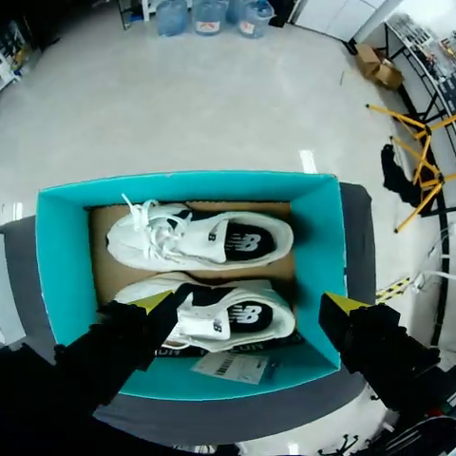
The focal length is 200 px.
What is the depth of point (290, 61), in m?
1.357
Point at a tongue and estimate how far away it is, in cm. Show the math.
Position in the image: (202, 241)
Endpoints: (201, 257), (203, 221)
Span in pixels = √((203 - 201)² + (257 - 221)²) = 36 px
Real span ≈ 4.6 cm
Distance from the camera = focal length · real span / span in pixels = 200 · 4.6 / 36 = 25.6 cm
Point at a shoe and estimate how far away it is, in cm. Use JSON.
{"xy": [162, 237], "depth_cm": 25.3}
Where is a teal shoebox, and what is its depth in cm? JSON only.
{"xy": [312, 194], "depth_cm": 29.7}
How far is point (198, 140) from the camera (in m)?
1.131
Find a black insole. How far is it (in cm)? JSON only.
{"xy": [246, 241], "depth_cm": 30.7}
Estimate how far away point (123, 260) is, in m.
0.257
